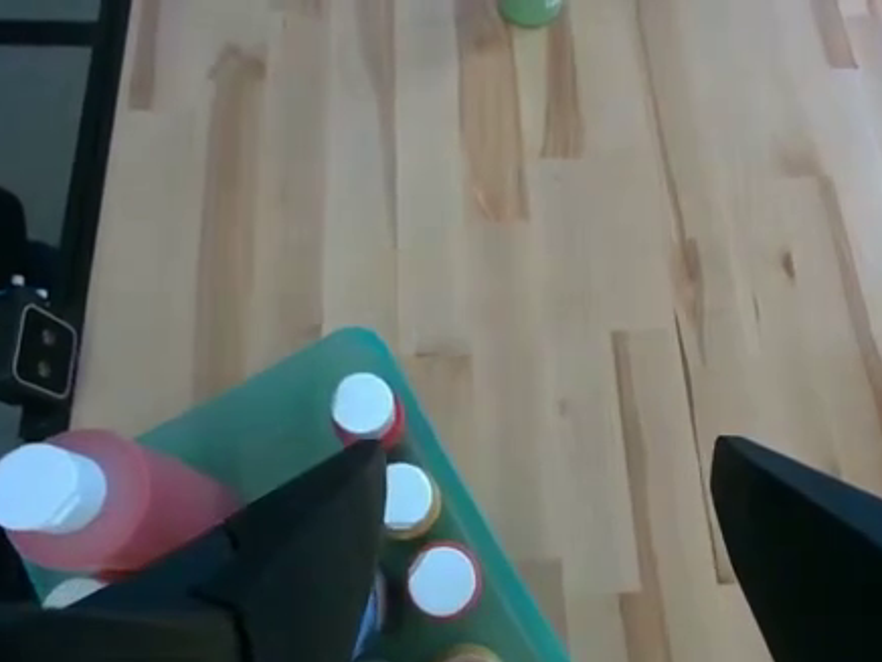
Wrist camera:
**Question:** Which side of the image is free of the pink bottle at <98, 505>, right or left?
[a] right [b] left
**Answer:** a

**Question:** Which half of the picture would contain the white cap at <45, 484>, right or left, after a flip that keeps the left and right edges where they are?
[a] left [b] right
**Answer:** a

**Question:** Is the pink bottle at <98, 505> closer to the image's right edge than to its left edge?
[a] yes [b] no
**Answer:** b

